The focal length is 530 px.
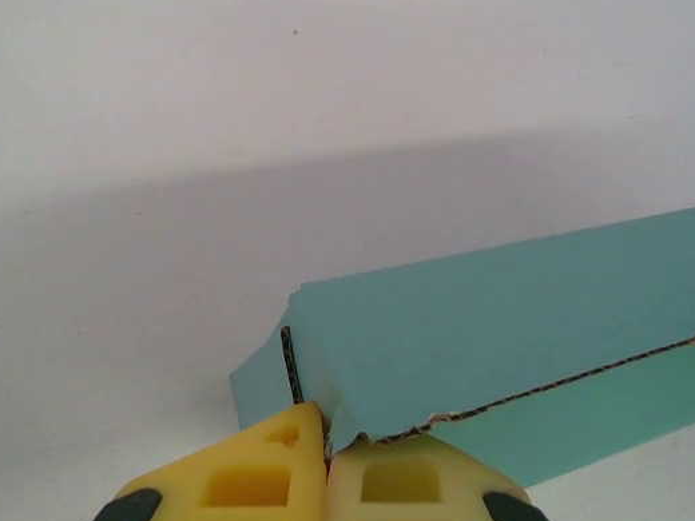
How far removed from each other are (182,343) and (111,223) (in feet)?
0.170

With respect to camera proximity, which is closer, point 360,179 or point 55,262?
point 55,262

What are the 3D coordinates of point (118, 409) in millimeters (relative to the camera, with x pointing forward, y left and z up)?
(174, 77, -50)

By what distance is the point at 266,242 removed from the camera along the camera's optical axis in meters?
0.205

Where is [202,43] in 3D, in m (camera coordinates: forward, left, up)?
(0.219, 0.063, 0.094)

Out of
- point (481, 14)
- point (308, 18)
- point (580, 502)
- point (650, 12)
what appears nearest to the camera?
point (580, 502)

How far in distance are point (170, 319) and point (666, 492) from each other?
0.709 ft

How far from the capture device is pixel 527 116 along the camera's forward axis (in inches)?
10.37

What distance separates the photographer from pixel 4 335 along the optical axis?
0.552ft

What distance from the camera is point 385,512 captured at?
66 mm

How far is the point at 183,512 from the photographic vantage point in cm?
6.3

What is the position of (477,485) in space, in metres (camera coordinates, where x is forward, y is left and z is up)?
(0.070, -0.017, -0.029)

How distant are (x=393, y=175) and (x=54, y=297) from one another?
0.467 ft

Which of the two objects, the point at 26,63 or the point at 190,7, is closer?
the point at 26,63

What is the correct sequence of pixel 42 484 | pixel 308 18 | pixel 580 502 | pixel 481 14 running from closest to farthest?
pixel 42 484 → pixel 580 502 → pixel 308 18 → pixel 481 14

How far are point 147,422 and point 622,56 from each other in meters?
0.305

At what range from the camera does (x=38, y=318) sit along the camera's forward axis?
0.567 ft

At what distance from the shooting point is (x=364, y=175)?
22.6 cm

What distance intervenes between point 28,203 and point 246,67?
0.104 meters

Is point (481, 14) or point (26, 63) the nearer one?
point (26, 63)

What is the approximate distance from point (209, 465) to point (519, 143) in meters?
0.228

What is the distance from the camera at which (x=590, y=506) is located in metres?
0.217

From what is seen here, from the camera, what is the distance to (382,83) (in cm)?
24.2
